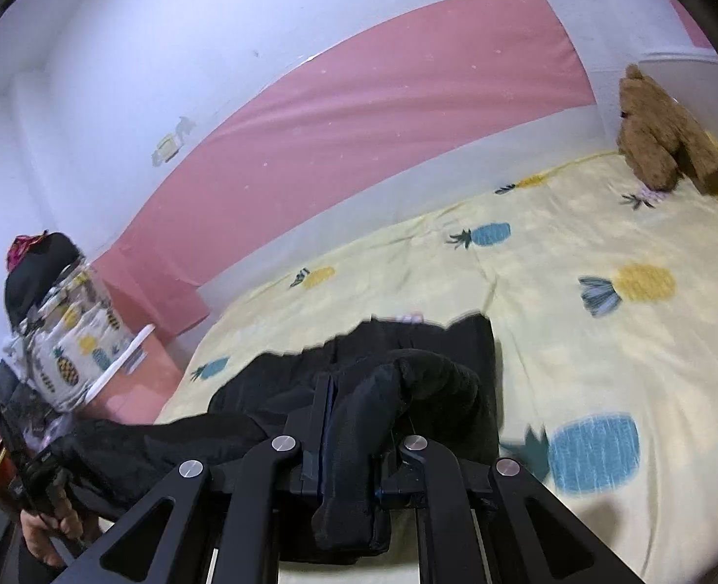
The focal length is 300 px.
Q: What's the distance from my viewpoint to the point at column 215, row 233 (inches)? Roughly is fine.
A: 41 in
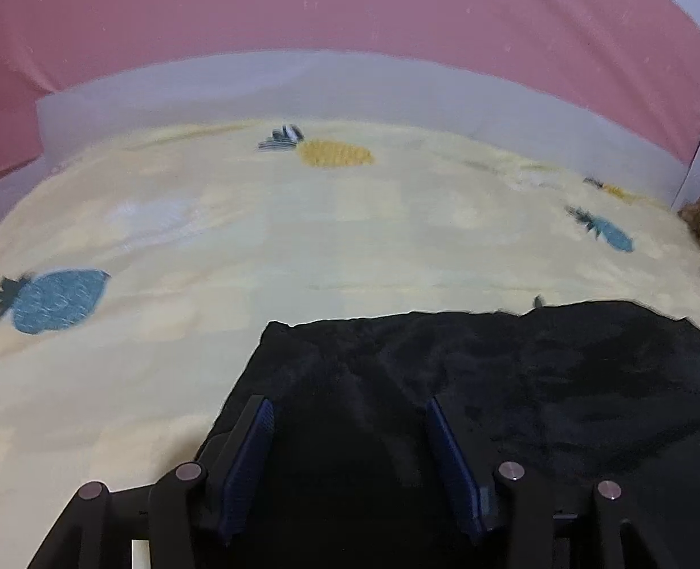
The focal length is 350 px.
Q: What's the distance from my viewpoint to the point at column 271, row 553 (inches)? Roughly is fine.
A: 3 in
